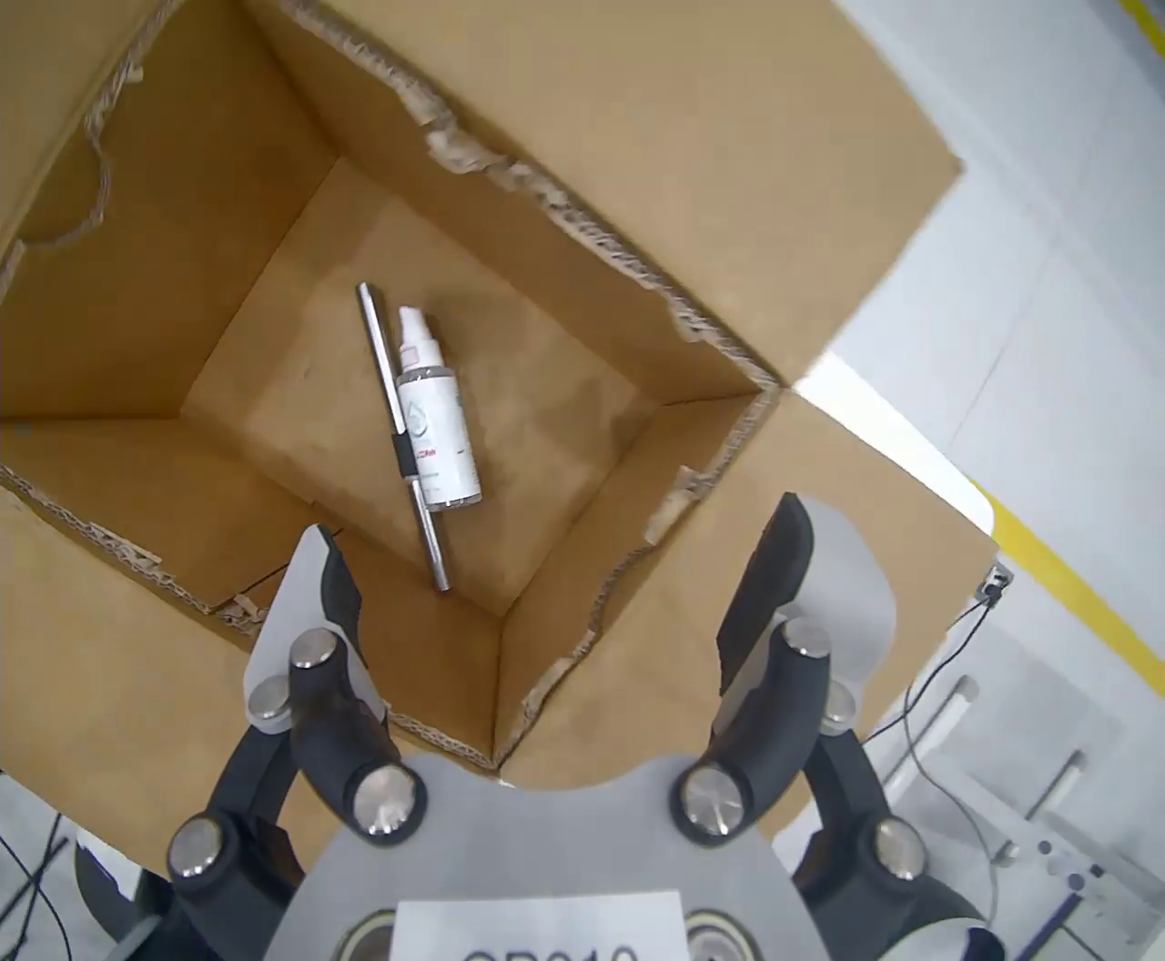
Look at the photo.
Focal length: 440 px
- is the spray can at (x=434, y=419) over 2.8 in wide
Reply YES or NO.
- NO
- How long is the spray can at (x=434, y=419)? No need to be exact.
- 5 in
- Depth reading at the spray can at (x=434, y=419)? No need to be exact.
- 12 in
